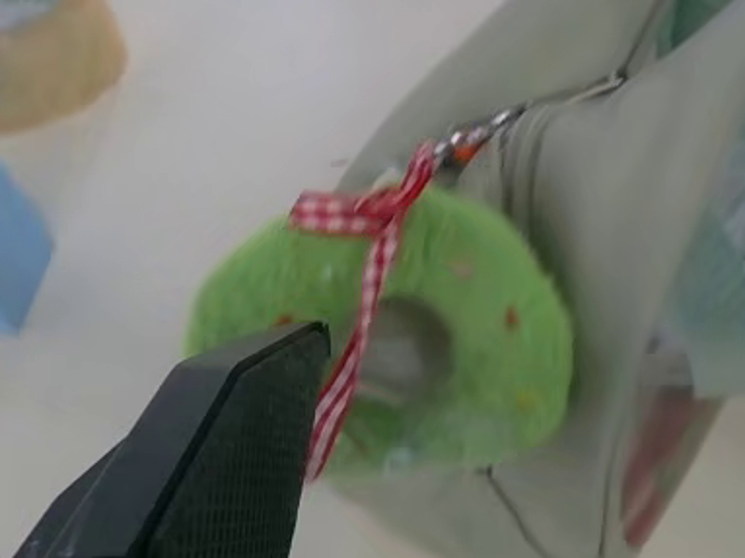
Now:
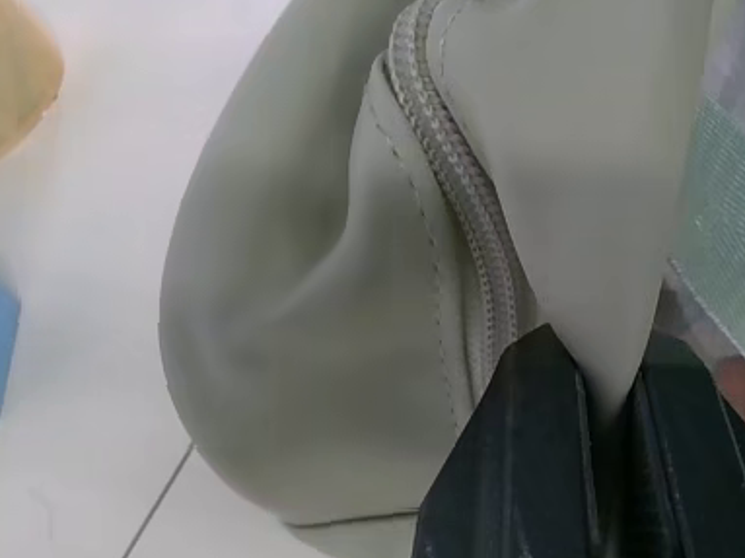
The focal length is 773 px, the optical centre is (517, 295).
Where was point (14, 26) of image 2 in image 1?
[101, 17]
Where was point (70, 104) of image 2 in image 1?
[128, 91]
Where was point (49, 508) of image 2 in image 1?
[51, 416]
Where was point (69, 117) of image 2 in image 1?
[124, 102]
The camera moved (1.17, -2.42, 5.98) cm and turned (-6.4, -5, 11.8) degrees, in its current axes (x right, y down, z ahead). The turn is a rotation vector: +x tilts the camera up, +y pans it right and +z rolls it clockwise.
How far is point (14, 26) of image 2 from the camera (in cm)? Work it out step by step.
Match in image 1: (101, 17)
Lens distortion: too large to triangulate
Depth ~ 33.1 cm
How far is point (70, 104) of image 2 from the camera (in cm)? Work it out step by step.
Match in image 1: (128, 91)
Lens distortion: small
With the camera's turn undone = (128, 91) rotated by (6.4, 5, -11.8) degrees = (157, 84)
Parallax in x = 157 - 70 = 87 px
Pixels from centre = 157 - 517 = -360 px
Depth = (focal length * move right - pixels from centre * move ahead) / parallax = (773 * 1.17 - (-360) * 5.98) / 87 = (904.41 - (-2152.8)) / 87 = 3057.21 / 87 = 35.1 cm
